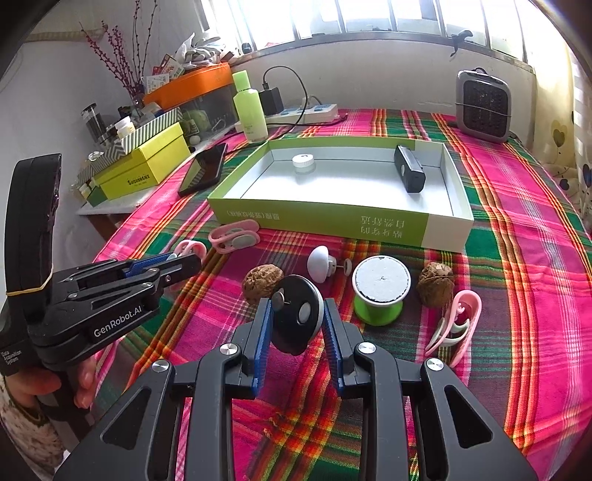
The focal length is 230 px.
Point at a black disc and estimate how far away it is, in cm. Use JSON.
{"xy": [296, 323], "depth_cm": 10.7}
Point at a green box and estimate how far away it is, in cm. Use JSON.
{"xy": [354, 194], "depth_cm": 22.8}
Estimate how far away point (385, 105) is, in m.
0.505
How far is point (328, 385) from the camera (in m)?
0.113
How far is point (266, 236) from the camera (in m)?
0.213
